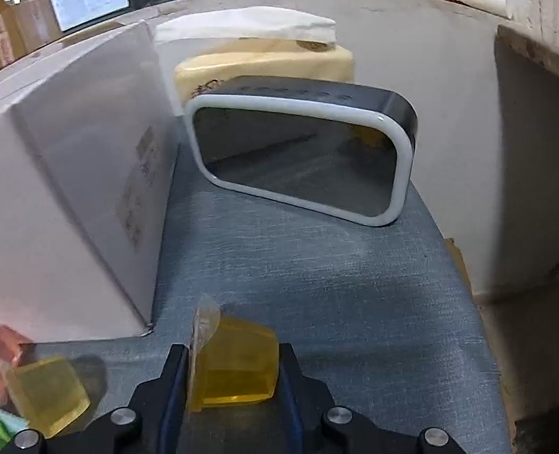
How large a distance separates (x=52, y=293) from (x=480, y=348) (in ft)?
0.639

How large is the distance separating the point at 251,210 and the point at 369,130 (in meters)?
0.090

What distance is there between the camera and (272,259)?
0.173m

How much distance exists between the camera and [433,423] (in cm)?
10.5

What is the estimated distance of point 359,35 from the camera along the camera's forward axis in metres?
0.359

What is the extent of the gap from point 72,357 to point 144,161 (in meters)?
0.116

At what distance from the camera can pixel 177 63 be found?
233 mm

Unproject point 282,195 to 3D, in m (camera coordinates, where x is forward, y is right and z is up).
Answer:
(0.202, 0.002, 0.019)

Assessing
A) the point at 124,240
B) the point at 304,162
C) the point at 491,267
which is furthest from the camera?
the point at 491,267

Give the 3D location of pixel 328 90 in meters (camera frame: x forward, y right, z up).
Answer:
(0.169, 0.029, 0.076)

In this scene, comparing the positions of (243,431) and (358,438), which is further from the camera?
(243,431)

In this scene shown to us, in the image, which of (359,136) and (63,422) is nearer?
(63,422)

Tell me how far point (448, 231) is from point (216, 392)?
627 mm

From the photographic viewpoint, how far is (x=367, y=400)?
116 millimetres

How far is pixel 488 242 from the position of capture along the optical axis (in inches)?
24.93

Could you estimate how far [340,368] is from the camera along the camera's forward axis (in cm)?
12.6

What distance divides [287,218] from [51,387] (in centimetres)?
15.5

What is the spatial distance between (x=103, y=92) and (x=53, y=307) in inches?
3.96

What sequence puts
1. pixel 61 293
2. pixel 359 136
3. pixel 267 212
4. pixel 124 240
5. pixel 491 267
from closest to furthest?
pixel 61 293
pixel 124 240
pixel 359 136
pixel 267 212
pixel 491 267

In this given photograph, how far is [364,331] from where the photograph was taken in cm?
13.9

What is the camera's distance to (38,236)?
3.49 inches

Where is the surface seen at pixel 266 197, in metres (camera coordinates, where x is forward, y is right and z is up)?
(0.209, -0.008, 0.019)

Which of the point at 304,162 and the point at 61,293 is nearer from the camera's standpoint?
the point at 61,293
